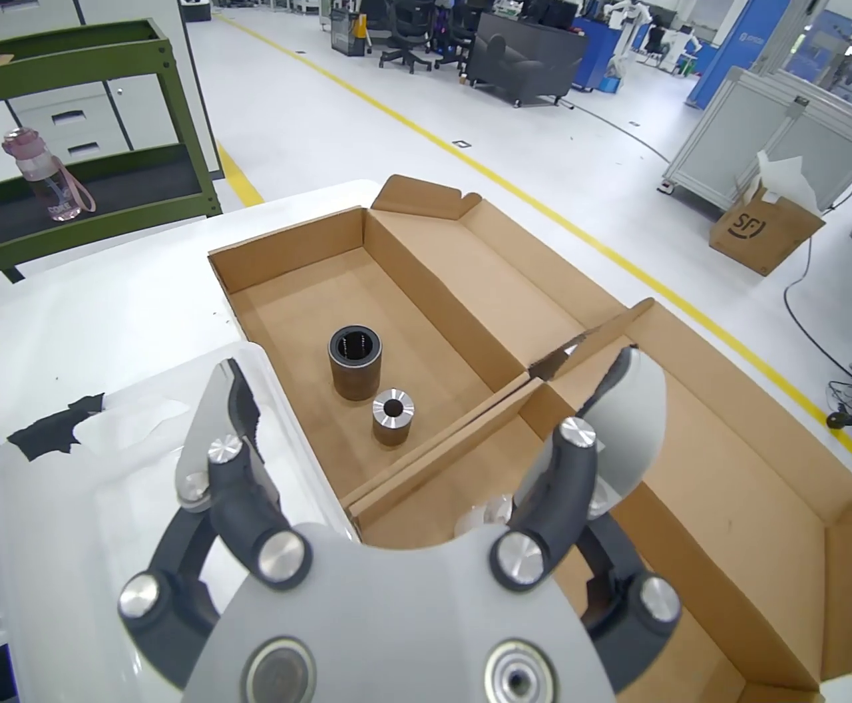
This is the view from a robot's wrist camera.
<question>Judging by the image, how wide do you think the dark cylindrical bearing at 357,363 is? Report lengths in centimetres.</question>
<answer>4.6 cm</answer>
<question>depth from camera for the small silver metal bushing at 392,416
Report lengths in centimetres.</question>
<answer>30.3 cm</answer>
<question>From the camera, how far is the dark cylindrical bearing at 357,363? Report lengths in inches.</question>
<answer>11.3 in</answer>
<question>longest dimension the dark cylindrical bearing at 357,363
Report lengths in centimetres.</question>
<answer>8.1 cm</answer>
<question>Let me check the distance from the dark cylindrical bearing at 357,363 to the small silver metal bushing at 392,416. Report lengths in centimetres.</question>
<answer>6.2 cm</answer>
